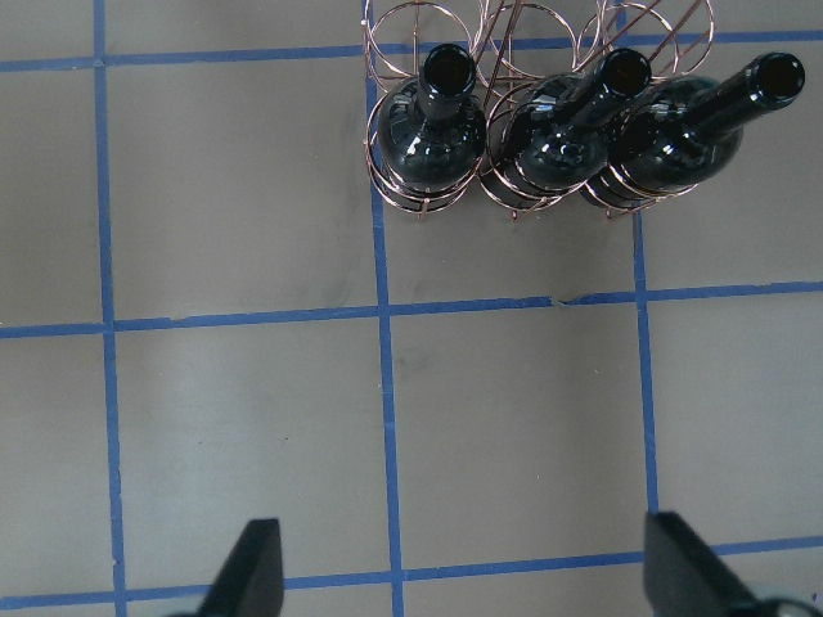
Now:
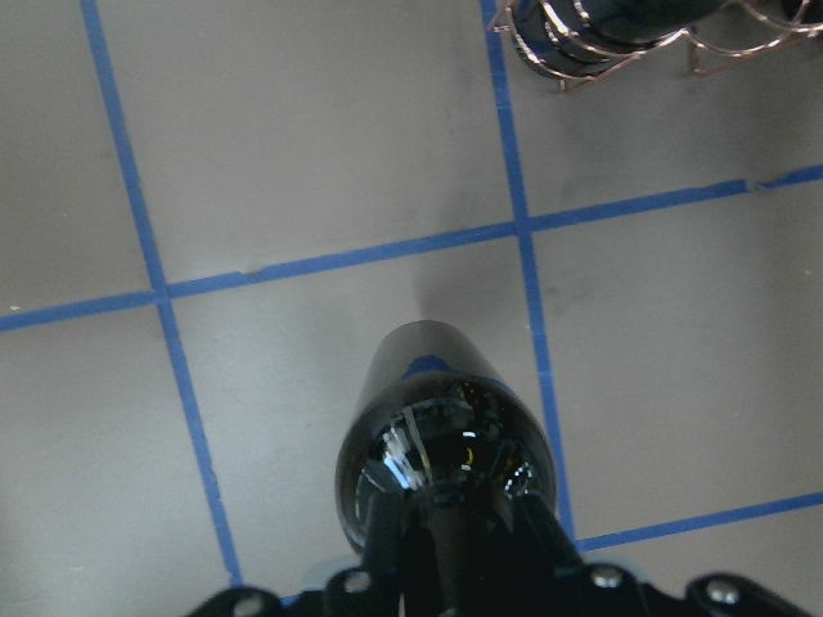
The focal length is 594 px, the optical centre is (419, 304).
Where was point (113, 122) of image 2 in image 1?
[100, 201]
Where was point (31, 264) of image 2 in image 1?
[18, 292]
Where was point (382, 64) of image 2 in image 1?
[295, 187]
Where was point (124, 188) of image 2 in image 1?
[97, 247]
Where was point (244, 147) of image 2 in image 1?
[189, 229]
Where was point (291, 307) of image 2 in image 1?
[203, 349]
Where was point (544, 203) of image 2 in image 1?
[401, 296]
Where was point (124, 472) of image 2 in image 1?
[50, 462]
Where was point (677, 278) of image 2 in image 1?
[495, 364]
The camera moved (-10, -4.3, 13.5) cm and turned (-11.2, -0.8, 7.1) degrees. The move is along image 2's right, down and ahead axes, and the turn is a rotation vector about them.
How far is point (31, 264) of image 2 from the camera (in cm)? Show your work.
In image 1: (18, 292)
Lens distortion: small
With the camera's turn undone = (18, 292) rotated by (11.2, 0.8, -7.1) degrees = (18, 225)
Disparity in y = 225 - 264 = -39 px
Pixels from centre = 225 - 304 = -79 px
Depth = (focal length · move down - pixels from centre · move ahead) / disparity = (594 · (-4.3) - (-79) · 13.5) / (-39) = (-2554.2 - (-1066.5)) / (-39) = -1487.7 / (-39) = 38.1 cm
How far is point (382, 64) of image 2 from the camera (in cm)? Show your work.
In image 1: (295, 187)
Lens distortion: small
With the camera's turn undone = (295, 187) rotated by (11.2, 0.8, -7.1) degrees = (275, 78)
Disparity in x = 275 - 382 = -107 px
Pixels from centre = 275 - 419 = -144 px
Depth = (focal length · move right - pixels from centre · move ahead) / disparity = (594 · (-10) - (-144) · 13.5) / (-107) = (-5940 - (-1944)) / (-107) = -3996 / (-107) = 37.3 cm
